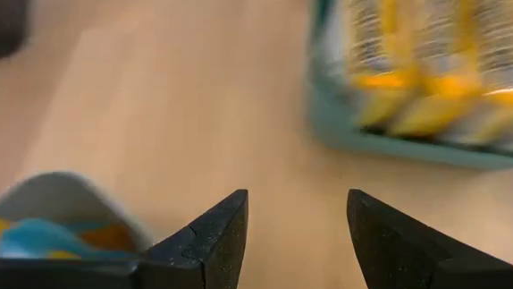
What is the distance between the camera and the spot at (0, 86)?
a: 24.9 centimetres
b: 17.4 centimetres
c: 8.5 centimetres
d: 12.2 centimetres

a

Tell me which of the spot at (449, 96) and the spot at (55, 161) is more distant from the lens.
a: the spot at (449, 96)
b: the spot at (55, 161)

b

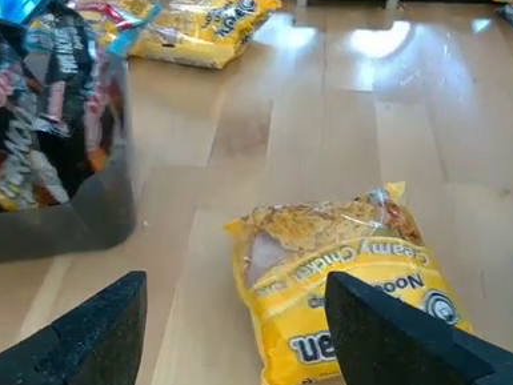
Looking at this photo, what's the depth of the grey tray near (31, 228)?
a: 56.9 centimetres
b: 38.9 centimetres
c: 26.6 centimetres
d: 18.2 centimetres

c

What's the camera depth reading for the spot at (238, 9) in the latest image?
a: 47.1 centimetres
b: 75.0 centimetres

a

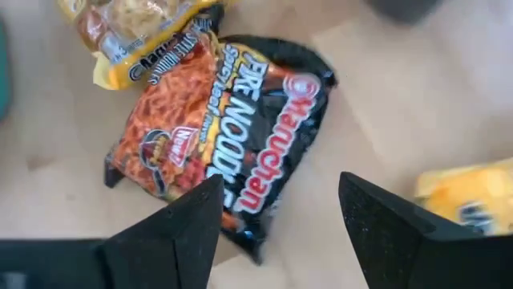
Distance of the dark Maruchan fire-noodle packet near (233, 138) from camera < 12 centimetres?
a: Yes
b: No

b

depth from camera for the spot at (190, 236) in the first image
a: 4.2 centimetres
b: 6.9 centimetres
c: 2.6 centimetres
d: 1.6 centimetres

b

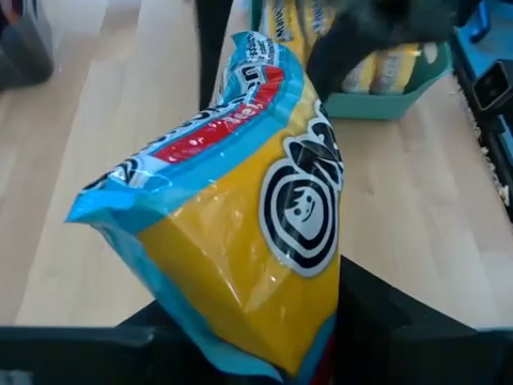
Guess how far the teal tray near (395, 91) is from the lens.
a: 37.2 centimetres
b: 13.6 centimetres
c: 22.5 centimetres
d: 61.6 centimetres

a

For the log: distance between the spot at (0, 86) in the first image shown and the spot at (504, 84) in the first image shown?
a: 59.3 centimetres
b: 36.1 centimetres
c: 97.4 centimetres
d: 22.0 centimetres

b

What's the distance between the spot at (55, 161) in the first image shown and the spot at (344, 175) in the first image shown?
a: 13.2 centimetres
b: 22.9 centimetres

b

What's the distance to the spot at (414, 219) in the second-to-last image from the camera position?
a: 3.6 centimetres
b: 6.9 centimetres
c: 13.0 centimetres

b

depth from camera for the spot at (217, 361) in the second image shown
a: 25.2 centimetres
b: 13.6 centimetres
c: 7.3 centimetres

a

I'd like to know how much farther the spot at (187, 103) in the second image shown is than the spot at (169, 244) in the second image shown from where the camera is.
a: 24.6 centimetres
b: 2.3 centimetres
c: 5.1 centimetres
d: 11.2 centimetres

d

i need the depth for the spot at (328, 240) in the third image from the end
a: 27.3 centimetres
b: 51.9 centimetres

a

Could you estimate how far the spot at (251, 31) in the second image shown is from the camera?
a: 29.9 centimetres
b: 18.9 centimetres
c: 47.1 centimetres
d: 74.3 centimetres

c

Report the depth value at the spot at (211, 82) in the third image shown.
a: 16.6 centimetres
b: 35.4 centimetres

a

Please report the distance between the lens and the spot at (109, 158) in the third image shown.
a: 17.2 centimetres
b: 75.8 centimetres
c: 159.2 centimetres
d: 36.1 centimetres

a

